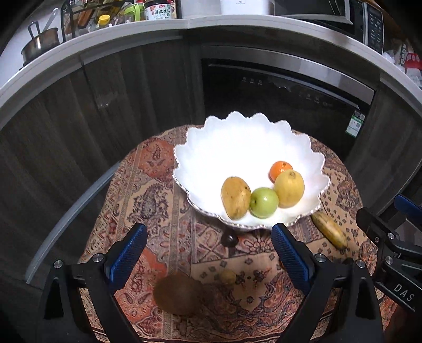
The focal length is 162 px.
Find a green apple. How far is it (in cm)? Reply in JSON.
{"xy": [263, 202], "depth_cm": 23.1}
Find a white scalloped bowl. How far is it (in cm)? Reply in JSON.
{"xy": [237, 142], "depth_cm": 36.6}
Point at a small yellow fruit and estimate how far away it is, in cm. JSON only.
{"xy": [228, 277], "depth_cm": 18.7}
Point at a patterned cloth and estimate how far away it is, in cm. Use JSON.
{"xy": [147, 190], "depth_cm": 31.1}
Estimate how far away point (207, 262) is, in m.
0.219
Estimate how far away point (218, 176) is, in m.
0.318
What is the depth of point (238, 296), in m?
0.182
